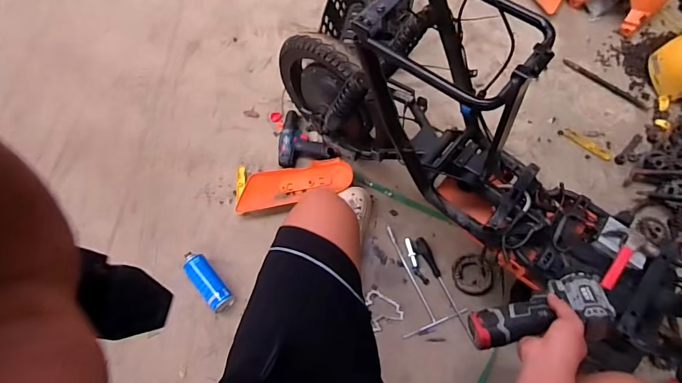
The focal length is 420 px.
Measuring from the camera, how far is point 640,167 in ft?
4.311

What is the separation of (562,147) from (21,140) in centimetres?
176.9

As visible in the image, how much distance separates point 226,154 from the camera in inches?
53.35

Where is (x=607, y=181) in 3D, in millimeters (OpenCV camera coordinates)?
(844, -32, 1317)

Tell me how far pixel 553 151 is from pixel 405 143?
775 mm

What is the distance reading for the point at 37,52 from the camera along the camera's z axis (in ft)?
5.288

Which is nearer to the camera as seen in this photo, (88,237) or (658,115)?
(88,237)

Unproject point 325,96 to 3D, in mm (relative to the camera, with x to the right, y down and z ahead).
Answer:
(-41, -254, 1106)

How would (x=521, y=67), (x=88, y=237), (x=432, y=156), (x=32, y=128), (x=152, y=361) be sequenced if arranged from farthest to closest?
(x=32, y=128) > (x=88, y=237) > (x=152, y=361) > (x=432, y=156) > (x=521, y=67)

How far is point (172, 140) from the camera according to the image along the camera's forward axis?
4.506ft

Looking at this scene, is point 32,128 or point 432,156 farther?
point 32,128

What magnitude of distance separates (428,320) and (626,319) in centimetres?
46.0

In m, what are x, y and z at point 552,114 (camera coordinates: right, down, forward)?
(0.706, -0.259, 1.394)

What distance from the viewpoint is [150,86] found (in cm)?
148.0

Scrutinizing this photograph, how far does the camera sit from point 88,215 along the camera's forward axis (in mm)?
1276

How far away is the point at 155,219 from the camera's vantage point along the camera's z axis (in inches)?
50.40

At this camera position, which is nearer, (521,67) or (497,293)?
(521,67)

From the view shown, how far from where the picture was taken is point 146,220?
127.9cm

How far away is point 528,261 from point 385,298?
1.336 ft

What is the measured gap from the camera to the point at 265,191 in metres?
1.269

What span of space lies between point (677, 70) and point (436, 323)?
1200mm

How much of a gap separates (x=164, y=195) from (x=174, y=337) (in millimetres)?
438

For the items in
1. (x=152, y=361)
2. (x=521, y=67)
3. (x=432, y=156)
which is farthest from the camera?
(x=152, y=361)
